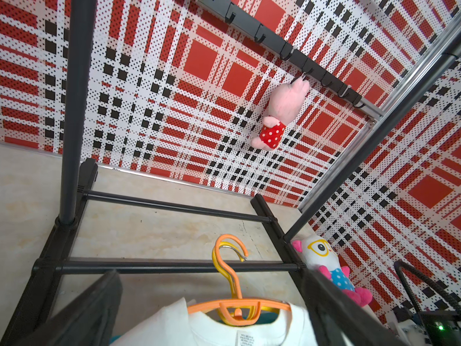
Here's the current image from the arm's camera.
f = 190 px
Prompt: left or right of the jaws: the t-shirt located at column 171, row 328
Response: Left.

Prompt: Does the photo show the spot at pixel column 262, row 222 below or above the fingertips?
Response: Above.

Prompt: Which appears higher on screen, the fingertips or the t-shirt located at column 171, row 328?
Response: The fingertips.

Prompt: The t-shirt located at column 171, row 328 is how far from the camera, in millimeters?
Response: 198 millimetres.

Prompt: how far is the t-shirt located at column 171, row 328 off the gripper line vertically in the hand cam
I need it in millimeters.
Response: 136 millimetres down.

